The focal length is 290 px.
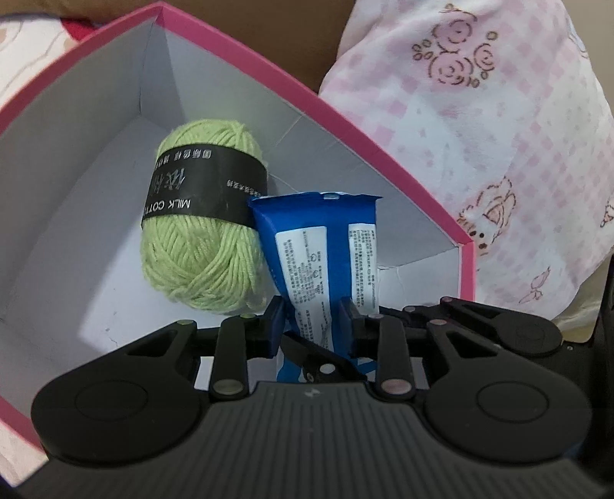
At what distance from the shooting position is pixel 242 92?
0.517 feet

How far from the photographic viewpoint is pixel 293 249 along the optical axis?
15.3cm

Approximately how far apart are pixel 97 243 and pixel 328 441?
187 mm

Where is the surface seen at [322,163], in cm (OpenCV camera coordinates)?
(0.9, -4.9, 19.1)

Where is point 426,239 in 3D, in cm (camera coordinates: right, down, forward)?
(9.6, 0.3, 22.1)

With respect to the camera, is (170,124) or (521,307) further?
(521,307)

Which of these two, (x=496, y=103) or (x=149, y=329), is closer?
(x=149, y=329)

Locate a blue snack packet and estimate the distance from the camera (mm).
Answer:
(326, 261), 156 mm

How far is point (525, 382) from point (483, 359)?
0.049ft

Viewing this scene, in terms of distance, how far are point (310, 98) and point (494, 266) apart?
12.16 inches

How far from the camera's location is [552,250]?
311 mm

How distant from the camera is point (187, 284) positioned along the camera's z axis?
13.4 centimetres

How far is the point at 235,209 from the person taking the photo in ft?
0.478

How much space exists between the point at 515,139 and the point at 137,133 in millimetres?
336

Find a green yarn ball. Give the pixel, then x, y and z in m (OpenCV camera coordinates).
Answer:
[203, 218], at (-0.052, -0.009, 0.134)

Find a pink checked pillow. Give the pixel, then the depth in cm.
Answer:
(479, 134), 21.1 cm

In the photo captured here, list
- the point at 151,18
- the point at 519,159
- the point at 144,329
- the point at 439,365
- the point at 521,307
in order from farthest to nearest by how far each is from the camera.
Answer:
the point at 521,307, the point at 519,159, the point at 144,329, the point at 151,18, the point at 439,365

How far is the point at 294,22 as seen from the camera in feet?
0.665

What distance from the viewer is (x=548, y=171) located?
24.0cm

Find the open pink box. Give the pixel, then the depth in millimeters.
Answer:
(381,156), 171 millimeters

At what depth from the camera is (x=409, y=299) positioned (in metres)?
0.236
